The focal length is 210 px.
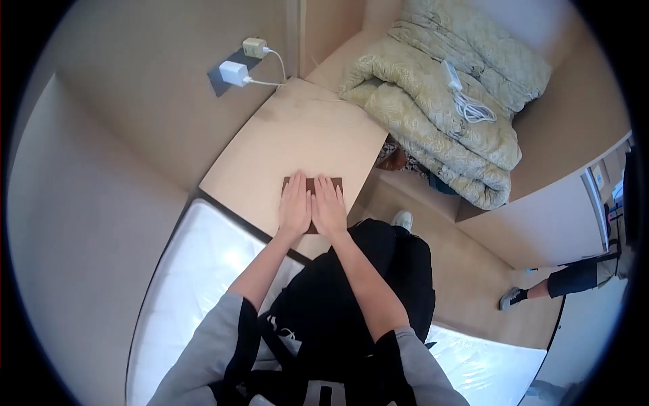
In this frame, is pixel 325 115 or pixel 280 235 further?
pixel 325 115

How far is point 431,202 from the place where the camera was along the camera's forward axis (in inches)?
40.26

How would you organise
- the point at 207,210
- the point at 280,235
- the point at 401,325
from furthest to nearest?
the point at 207,210, the point at 280,235, the point at 401,325

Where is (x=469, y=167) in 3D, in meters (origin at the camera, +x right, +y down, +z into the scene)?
(0.470, -0.100, 0.540)

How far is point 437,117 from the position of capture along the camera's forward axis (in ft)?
1.687

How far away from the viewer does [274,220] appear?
0.508 meters

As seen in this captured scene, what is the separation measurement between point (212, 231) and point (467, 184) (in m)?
0.810

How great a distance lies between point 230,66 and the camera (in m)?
0.358

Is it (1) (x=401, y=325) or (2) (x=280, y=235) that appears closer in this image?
(1) (x=401, y=325)

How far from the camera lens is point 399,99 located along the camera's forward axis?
0.510m

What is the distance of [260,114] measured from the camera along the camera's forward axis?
0.613 meters

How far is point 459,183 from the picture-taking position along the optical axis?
1.989 feet

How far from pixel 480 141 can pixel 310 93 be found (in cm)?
57.7

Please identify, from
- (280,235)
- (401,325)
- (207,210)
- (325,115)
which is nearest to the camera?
(401,325)

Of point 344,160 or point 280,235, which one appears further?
point 344,160

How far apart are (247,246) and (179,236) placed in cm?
20.5

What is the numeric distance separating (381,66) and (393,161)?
45.3 centimetres

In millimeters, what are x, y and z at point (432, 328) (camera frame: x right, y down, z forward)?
(322, 379, 458)

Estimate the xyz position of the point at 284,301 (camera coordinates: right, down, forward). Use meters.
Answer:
(-0.080, 0.216, 0.396)

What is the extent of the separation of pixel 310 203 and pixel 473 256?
108.1 cm

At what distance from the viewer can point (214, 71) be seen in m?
0.363

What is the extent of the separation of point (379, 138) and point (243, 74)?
1.390ft

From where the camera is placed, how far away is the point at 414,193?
1032mm
